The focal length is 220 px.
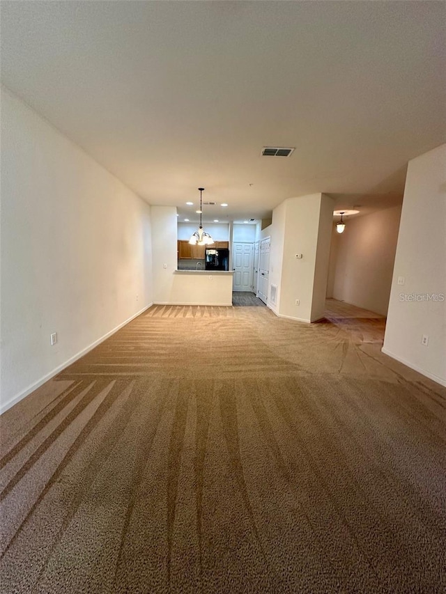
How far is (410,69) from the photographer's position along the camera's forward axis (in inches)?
61.7

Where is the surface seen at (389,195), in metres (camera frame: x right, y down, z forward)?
(3.35, -2.04, 4.50)

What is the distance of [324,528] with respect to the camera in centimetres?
118

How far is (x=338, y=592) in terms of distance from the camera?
955 mm

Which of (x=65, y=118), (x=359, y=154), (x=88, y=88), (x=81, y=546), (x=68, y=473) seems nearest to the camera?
(x=81, y=546)

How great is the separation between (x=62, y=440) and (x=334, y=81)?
339cm

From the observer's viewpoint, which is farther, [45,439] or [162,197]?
[162,197]

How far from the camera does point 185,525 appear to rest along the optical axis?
46.4 inches

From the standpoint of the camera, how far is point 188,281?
654cm

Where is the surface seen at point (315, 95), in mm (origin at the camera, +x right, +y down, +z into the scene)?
(755, -1647, 1835)

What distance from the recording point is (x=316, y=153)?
111 inches

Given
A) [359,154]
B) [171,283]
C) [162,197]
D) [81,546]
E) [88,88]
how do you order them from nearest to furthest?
[81,546], [88,88], [359,154], [162,197], [171,283]

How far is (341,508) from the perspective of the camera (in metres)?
1.28

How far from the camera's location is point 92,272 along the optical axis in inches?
128

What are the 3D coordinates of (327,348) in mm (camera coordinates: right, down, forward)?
(1666, 825, 3588)

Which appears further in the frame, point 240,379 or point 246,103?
point 240,379

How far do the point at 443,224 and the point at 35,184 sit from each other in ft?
14.5

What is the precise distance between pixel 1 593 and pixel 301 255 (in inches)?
211

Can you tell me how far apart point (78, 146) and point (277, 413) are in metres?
3.81

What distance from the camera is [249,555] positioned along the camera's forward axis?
1068mm

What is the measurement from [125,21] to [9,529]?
2.84 metres

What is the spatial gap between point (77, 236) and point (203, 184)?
240cm
